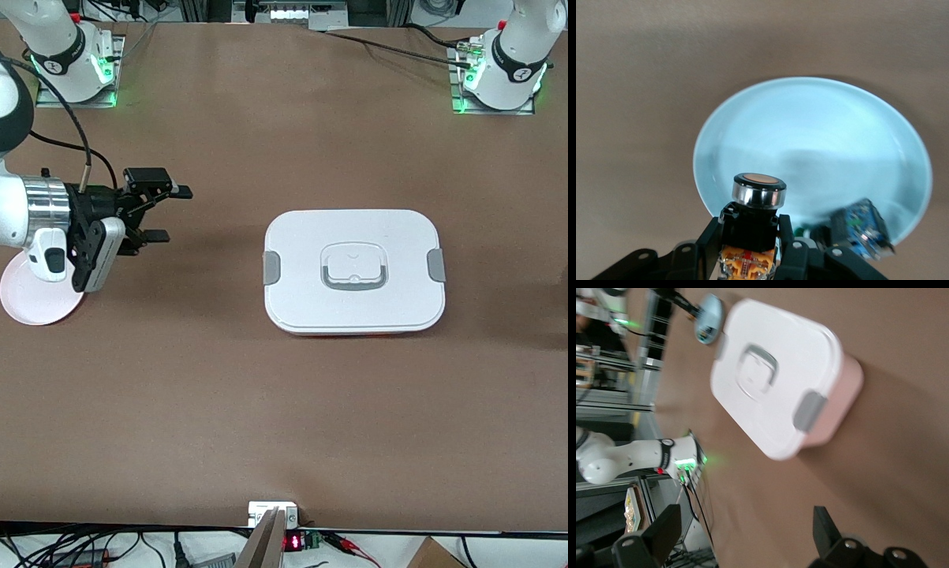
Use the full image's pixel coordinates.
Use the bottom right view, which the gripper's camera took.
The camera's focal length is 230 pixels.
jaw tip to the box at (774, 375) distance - 29.2 cm
